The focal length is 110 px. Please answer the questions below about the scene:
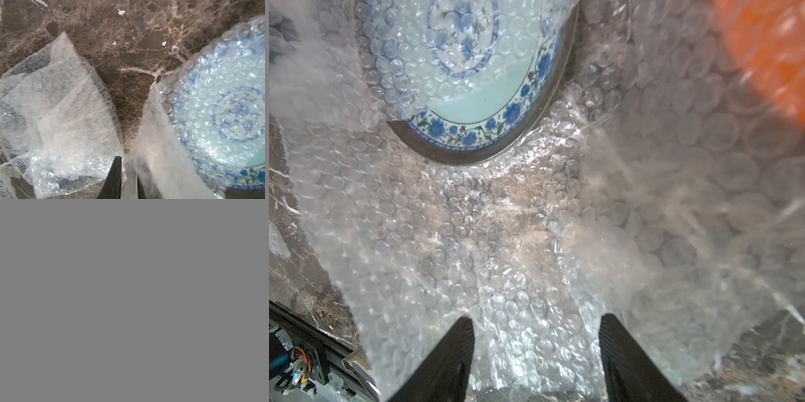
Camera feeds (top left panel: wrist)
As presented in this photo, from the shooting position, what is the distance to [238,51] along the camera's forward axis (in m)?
0.099

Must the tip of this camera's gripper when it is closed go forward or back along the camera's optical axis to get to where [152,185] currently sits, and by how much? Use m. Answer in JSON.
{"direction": "back", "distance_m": 0.030}

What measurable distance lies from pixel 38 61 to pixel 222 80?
0.604 ft

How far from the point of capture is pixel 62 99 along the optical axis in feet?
0.368

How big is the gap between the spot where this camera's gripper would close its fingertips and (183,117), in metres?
0.068

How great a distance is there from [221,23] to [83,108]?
15.9 cm

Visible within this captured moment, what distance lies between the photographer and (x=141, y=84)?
5.03 inches

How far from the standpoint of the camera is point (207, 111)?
4.58 inches

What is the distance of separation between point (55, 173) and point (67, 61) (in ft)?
0.373

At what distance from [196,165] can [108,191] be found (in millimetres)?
100

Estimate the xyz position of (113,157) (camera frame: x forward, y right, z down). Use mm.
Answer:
(112, -20, 55)

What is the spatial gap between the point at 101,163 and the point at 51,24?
6.35 inches

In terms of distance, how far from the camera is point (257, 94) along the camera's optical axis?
113mm

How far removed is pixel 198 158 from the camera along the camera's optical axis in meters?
0.122

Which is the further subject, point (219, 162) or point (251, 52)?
point (219, 162)

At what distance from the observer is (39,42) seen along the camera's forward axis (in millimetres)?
135

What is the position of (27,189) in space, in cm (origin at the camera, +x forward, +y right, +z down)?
(16.1, -15.8, 12.6)

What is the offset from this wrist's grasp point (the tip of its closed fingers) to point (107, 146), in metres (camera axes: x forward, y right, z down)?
(0.016, -0.022, -0.006)

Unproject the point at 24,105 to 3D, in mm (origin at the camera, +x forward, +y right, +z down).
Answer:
(113, -114, 6)

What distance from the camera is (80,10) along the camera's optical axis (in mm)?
126

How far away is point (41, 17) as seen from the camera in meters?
0.131

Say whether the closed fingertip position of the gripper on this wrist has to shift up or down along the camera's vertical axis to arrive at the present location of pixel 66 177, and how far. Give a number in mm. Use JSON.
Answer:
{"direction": "down", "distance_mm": 32}

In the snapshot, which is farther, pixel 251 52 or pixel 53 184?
pixel 53 184

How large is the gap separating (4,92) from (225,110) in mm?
232
